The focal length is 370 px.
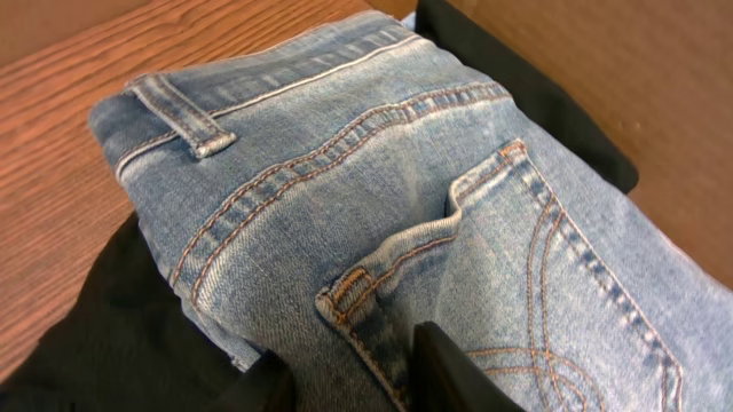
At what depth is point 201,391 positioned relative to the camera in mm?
147

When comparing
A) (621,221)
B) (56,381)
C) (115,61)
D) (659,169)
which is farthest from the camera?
(115,61)

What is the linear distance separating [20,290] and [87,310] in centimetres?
3.8

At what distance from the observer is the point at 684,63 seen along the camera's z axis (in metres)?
0.154

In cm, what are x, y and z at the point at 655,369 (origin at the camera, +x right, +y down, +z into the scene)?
(11.6, 6.6, 14.6)

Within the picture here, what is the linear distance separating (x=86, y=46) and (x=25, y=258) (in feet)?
0.430

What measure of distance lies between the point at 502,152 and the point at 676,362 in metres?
0.110

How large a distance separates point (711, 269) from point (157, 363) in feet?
0.897

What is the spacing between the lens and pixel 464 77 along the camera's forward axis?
18.4 cm

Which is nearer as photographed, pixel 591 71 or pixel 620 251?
pixel 620 251

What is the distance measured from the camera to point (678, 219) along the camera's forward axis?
0.195 metres

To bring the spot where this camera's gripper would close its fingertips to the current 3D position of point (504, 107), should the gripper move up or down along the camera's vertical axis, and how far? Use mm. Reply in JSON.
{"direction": "up", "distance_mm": 83}

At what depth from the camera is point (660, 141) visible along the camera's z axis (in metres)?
0.180

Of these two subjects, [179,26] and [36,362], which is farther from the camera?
[179,26]

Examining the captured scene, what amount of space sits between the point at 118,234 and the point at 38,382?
0.065 m

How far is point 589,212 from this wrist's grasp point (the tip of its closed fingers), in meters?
0.131

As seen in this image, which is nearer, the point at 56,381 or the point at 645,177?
the point at 56,381

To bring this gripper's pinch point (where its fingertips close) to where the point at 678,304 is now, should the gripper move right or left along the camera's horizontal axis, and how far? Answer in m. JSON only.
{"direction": "right", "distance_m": 0.134}

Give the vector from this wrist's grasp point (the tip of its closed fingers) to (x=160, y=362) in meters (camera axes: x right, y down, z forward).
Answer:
(-0.082, 0.029, 0.055)

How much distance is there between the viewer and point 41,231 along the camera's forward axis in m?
0.176

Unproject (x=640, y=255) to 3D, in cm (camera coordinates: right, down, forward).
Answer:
(12.2, 2.3, 16.2)

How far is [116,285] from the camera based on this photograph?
160 millimetres

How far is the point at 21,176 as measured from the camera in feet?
0.608

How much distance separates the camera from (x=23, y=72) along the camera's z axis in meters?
0.209

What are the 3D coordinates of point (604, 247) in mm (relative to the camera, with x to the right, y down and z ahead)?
(107, 19, 163)

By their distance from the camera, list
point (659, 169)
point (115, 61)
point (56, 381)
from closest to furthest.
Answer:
point (56, 381) → point (659, 169) → point (115, 61)

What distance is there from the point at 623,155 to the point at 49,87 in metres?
0.313
